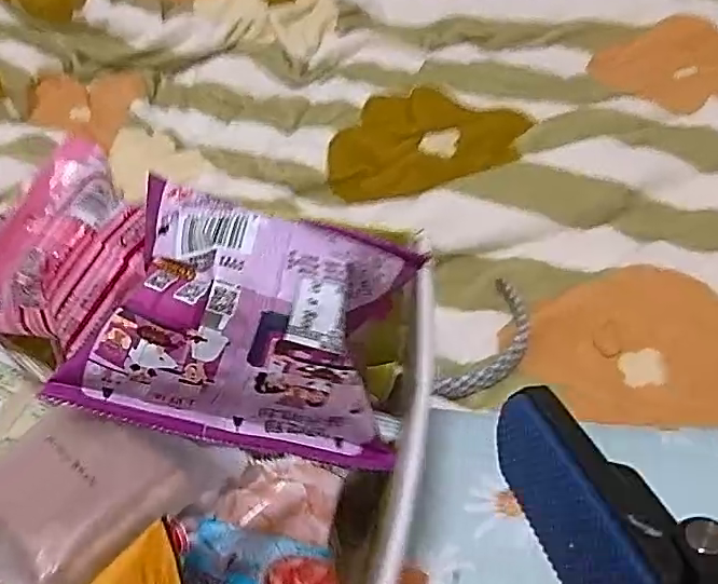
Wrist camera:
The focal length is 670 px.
Using depth, how far is the surface at (647, 18) from the surface at (418, 111)? Report lengths in cm. Leave out the unit.

42.2

how far away is the surface at (432, 216) from the surface at (350, 474)
Report lengths in cm. Leave out the unit.

46.9

Compare the surface at (224, 370) with the surface at (432, 216): which one is closer to the camera?

surface at (224, 370)

ok so the surface at (350, 474) and the surface at (418, 111), which one is further away from the camera in this shot

surface at (418, 111)

I want to know how far the surface at (647, 18) is from the camera. Report lengths in cm. Leave out the unit.

89.6

Estimate the distance from the camera to the surface at (206, 410). Report lengths in cm. Leave out the unit.

24.5

